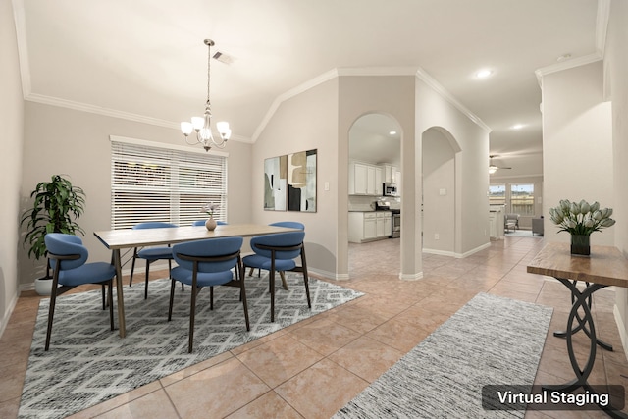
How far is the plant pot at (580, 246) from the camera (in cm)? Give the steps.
Edges: (580, 234), (580, 256)
True size ~ 14.5 cm
Size in the image = 256 - 234 = 22 px
Focal length ~ 270 px
Distance from the camera = focal length * true size / size in the image = 270 * 14.5 / 22 = 178.0 cm
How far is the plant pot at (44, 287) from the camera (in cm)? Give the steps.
Edges: (43, 277), (43, 296)
True size ~ 21.4 cm
Size in the image = 296 - 277 = 19 px
Distance from the camera = focal length * true size / size in the image = 270 * 21.4 / 19 = 304.1 cm
